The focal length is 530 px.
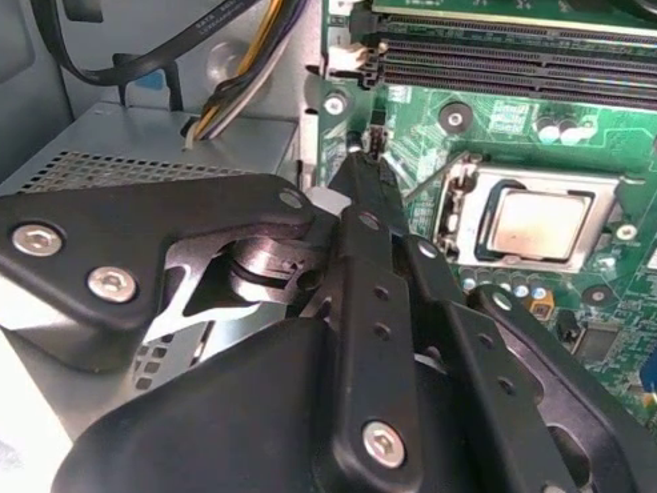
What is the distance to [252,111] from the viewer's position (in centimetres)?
20.9

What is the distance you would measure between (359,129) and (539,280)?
10.4 cm

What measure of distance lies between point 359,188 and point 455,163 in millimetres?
71

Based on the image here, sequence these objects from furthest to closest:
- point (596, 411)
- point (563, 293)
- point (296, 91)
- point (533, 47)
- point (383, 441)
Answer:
1. point (563, 293)
2. point (296, 91)
3. point (533, 47)
4. point (596, 411)
5. point (383, 441)

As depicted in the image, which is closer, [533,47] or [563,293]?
[533,47]

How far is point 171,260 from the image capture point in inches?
3.48

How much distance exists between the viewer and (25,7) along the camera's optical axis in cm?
18.8

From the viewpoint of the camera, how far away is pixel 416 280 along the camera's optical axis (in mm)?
115

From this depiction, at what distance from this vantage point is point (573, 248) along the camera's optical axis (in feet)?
0.694

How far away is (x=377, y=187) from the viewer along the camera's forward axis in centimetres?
14.8

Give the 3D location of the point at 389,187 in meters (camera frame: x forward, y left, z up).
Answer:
(0.152, -0.018, 0.017)

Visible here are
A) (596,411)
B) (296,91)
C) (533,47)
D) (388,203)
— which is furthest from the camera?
(296,91)

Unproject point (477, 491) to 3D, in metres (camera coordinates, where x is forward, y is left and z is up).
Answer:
(0.073, -0.020, -0.033)

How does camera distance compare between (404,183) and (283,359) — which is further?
(404,183)

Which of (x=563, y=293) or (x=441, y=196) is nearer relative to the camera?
(x=441, y=196)

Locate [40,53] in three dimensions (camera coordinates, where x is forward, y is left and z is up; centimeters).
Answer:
(20.1, 11.3, 7.6)

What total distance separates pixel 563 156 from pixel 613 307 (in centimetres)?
8.3

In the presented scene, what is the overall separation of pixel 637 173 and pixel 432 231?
0.079 meters

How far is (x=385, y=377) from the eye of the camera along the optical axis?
7.5 cm

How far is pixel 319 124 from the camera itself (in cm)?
20.0

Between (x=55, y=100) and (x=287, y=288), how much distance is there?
6.38 inches

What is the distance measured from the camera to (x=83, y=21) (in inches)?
7.76

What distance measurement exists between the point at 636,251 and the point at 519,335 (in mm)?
135
